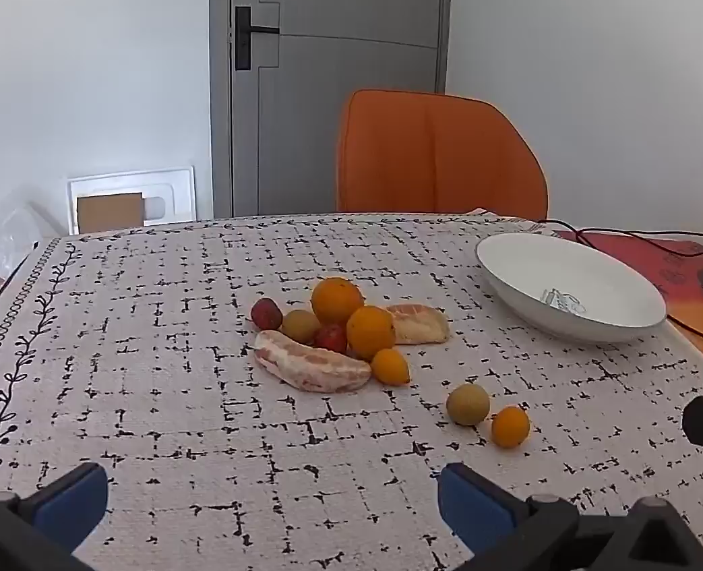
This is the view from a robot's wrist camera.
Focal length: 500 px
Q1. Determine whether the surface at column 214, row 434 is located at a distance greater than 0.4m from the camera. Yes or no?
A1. no

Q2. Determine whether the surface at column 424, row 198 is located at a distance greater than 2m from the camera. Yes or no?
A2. no

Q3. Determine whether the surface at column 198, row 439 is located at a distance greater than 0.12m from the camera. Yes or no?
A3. yes

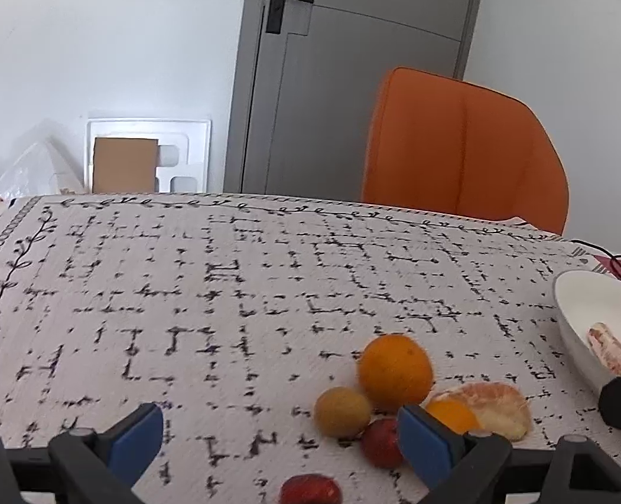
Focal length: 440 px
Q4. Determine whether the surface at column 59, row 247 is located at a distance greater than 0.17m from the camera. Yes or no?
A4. yes

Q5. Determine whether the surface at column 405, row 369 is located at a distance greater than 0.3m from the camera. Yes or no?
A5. no

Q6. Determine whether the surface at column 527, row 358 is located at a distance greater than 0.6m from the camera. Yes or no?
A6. no

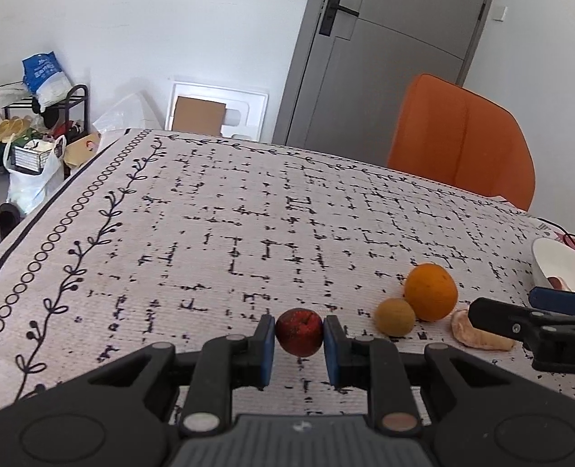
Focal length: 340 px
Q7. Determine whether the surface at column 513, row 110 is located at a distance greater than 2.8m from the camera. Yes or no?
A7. no

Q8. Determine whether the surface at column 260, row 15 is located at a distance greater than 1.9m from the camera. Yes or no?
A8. no

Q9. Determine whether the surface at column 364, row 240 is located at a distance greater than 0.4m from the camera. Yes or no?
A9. no

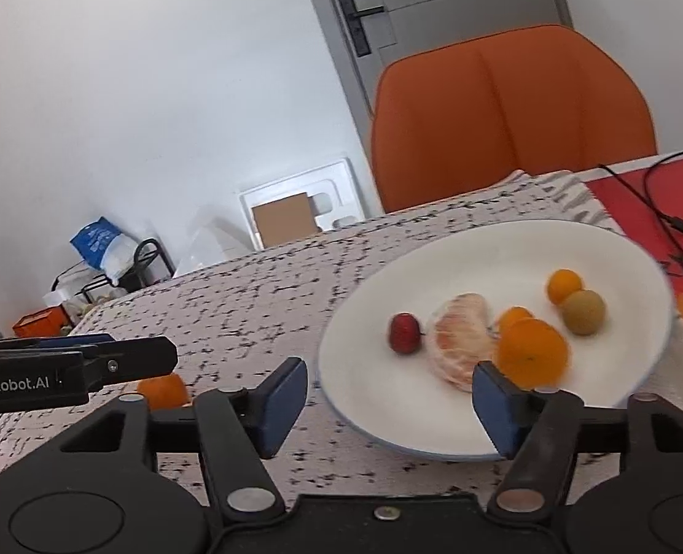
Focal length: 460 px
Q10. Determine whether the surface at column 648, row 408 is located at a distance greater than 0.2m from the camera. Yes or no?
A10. no

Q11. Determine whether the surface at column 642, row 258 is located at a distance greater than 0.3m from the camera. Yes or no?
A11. no

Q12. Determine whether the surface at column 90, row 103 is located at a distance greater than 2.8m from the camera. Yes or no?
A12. no

